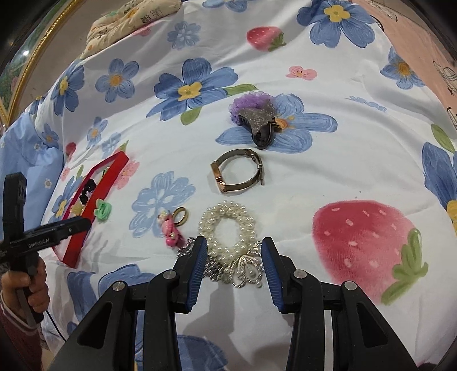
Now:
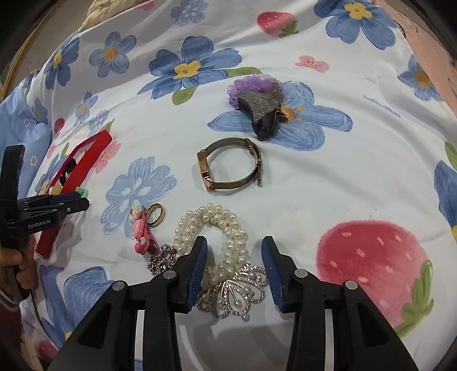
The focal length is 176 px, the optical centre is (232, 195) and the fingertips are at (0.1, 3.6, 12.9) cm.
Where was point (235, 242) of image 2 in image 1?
[246, 225]
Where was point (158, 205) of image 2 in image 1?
[181, 208]
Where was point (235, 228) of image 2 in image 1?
[245, 216]
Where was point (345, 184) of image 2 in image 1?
[332, 175]
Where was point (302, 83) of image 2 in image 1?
[293, 94]
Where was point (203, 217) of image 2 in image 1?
[220, 211]
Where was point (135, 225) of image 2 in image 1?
[164, 226]
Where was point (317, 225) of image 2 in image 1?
[311, 208]
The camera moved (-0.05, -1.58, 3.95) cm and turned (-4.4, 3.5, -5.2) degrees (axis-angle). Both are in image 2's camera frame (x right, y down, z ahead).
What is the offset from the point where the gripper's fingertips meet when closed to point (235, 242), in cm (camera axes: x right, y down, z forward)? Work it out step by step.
Same point in image 1: (246, 225)
Lens distortion: small
Without the rotation = (246, 225) rotated by (4.4, -3.5, 5.2) degrees = (233, 212)
Parallax in y = 212 - 242 = -30 px
Pixels from centre = 212 - 195 = 17 px
Depth = (focal length * move down - pixels from centre * move ahead) / parallax = (176 * (-1.58) - 17 * 3.95) / (-30) = (-278.08 - 67.15) / (-30) = -345.23 / (-30) = 11.5 cm
Right of the camera = (x - centre x) * depth / focal length = (235 - 232) * 11.5 / 176 = 0.2 cm
Down from the camera = (y - centre y) * depth / focal length = (242 - 195) * 11.5 / 176 = 3.1 cm
Offset = (right, down, depth) - fingertips = (0.2, 3.1, 11.5) - (0.1, 3.6, 12.9) = (0.1, -0.5, -1.4) cm
Would closing now pinch that exact spot? yes
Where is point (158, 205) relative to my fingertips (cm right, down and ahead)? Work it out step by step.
Same point in image 1: (181, 208)
Lens distortion: small
Without the rotation = (181, 208) rotated by (4.4, -3.5, 5.2) degrees = (169, 189)
Parallax in y = 189 - 205 = -16 px
Pixels from centre = 189 - 195 = -6 px
Depth = (focal length * move down - pixels from centre * move ahead) / parallax = (176 * (-1.58) - (-6) * 3.95) / (-16) = (-278.08 - (-23.7)) / (-16) = -254.38 / (-16) = 15.9 cm
Right of the camera ~ -7.1 cm
Down from the camera ~ 0.9 cm
Offset = (right, down, depth) - fingertips = (-7.1, 0.9, 15.9) - (0.1, 3.6, 12.9) = (-7.2, -2.7, 3.0) cm
Would closing now pinch that exact spot? no
